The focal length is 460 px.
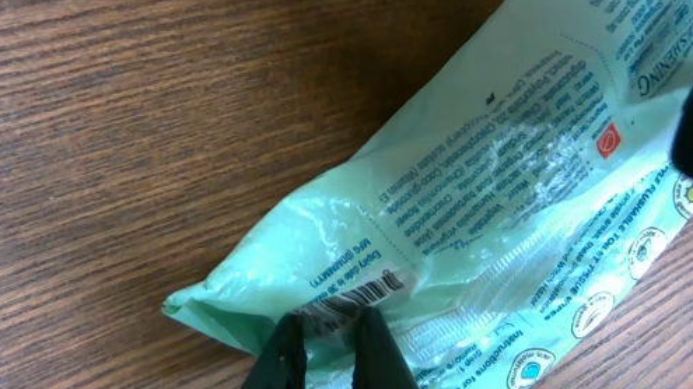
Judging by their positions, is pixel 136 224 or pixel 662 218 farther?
pixel 662 218

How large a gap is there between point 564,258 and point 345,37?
0.066 metres

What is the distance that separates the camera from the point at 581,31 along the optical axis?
75 millimetres

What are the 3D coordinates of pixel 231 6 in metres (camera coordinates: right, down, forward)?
(-0.022, -0.035, 0.083)

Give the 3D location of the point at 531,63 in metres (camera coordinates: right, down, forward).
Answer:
(0.031, -0.022, 0.076)

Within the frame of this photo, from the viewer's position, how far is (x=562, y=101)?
0.076m

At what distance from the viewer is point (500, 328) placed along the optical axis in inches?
3.86

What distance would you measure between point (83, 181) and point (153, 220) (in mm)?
14

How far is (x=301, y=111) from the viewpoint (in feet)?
0.308

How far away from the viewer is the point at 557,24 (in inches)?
2.96

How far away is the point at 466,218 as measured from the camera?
3.23 inches

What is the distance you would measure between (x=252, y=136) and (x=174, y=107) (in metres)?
0.016

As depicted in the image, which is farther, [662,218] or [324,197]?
[662,218]

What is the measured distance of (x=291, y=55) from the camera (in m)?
0.090

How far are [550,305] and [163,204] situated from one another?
8.3 cm

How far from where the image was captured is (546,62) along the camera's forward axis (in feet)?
0.247

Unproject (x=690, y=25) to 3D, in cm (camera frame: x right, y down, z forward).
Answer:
(6.2, -3.0, 8.2)

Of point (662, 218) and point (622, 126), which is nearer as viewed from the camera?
point (622, 126)

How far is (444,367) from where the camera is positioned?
9.9 centimetres
